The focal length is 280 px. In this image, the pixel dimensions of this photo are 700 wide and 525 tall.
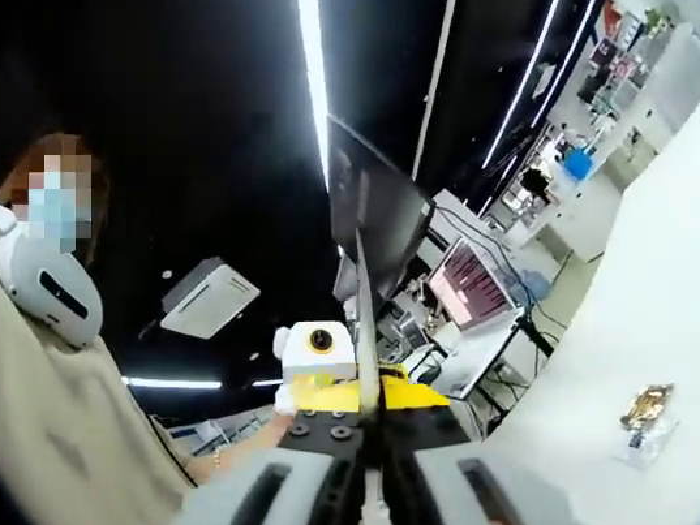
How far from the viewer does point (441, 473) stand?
53mm

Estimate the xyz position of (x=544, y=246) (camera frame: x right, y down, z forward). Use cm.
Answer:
(268.9, -21.2, 312.2)

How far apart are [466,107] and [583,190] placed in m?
2.20

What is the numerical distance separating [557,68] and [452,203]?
393.6 cm

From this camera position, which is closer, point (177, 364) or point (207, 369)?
point (177, 364)

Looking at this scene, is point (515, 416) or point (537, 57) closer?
point (515, 416)

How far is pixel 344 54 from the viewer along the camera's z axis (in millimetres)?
1761

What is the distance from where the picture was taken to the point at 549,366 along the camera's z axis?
45.8 centimetres

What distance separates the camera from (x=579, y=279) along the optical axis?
85.35 inches

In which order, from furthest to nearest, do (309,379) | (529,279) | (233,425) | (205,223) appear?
(233,425) → (529,279) → (205,223) → (309,379)

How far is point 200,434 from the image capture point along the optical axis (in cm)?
401.4

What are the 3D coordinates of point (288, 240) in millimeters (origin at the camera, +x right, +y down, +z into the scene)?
(-718, -256, 3147)

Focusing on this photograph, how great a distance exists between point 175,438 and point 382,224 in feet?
18.89

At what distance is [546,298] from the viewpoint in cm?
275.3

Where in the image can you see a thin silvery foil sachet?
(365,325)

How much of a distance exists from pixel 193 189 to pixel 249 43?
1173 mm

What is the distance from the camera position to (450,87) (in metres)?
2.73

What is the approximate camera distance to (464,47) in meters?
2.21
